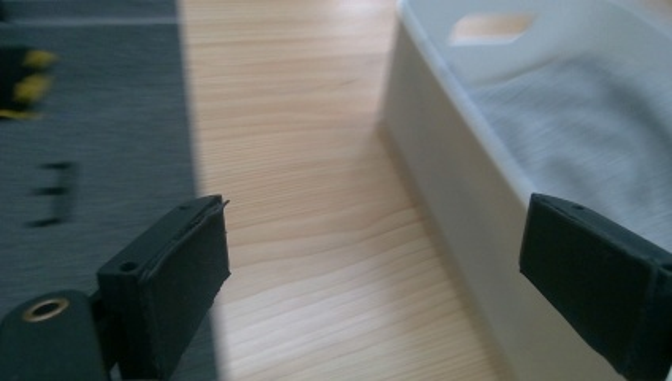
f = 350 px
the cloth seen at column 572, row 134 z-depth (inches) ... 9.5
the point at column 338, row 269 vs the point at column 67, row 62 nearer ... point at column 338, row 269
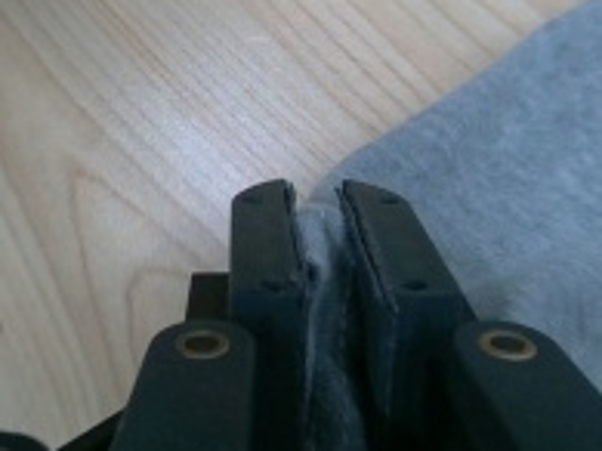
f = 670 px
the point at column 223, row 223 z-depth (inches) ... 5.3
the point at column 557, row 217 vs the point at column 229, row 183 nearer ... point at column 557, row 217
